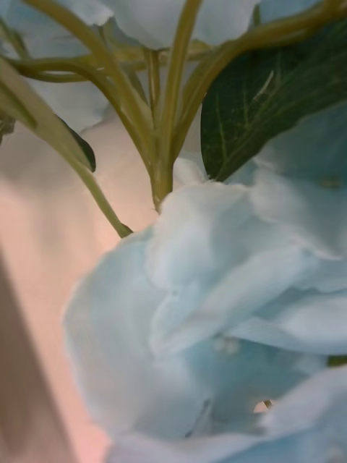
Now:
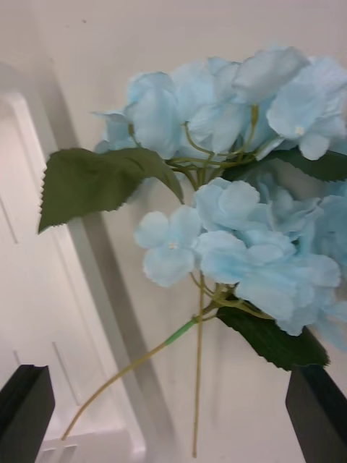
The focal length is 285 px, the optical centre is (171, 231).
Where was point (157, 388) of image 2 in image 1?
[62, 431]
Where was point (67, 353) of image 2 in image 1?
out of view
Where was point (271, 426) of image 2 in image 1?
out of view
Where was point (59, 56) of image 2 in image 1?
out of view
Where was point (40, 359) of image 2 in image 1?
out of view
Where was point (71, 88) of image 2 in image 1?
out of view
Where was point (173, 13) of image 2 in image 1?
out of view
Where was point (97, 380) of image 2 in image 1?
out of view
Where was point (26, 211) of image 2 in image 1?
out of view
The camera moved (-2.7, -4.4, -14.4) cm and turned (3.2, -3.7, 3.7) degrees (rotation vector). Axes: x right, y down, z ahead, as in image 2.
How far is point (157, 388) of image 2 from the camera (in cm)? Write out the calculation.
Match in image 1: (62, 431)
Lens distortion: small
Without the rotation = (62, 431) rotated by (-3.2, 3.7, -3.7) degrees = (92, 457)
Shift in y = 457 - 388 = 69 px
Pixels from centre = 457 - 231 = 226 px
Depth = (focal length × move down - pixels from centre × move ahead) / shift = (285 × (-4.4) - 226 × (-14.4)) / 69 = (-1254 - (-3254.4)) / 69 = 2000.4 / 69 = 29.0 cm
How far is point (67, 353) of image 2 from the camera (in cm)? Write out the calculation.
Match in image 1: out of view, so can't triangulate
Estimated depth ≈ 28.2 cm
